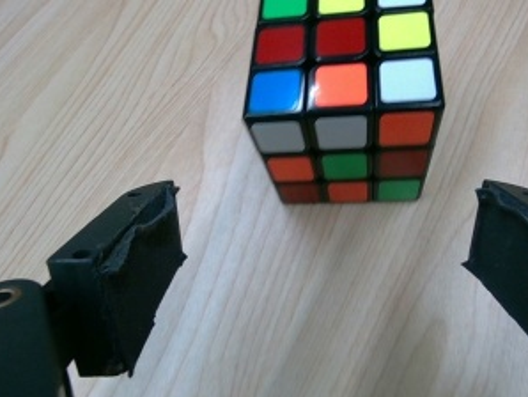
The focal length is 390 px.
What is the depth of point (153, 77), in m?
0.204
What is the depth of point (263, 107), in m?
0.111
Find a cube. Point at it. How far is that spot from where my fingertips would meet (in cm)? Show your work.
Where the fingertips would meet: at (316, 196), depth ~ 10.8 cm
Cube: at (341, 98), depth ~ 10.8 cm
Ahead = object depth - fingertip depth = 10.8 - 10.8 = 0.0 cm
Right of the fingertips ~ 0.7 cm
Down from the fingertips ~ -2.8 cm
Total distance = sqrt(ahead**2 + right**2 + down**2) = sqrt(0.0**2 + 0.7**2 + (-2.8)**2) = 2.9 cm
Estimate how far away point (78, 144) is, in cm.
19.2
